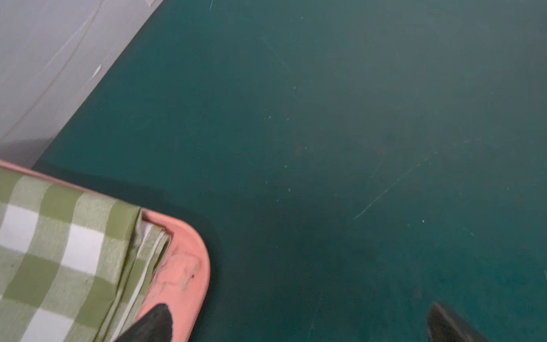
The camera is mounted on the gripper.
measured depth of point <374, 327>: 14.7 cm.
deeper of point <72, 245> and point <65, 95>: Point <65, 95>.
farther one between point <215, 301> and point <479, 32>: Point <479, 32>.
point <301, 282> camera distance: 16.4 cm.
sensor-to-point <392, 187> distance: 18.7 cm.
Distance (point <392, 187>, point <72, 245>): 21.6 cm.
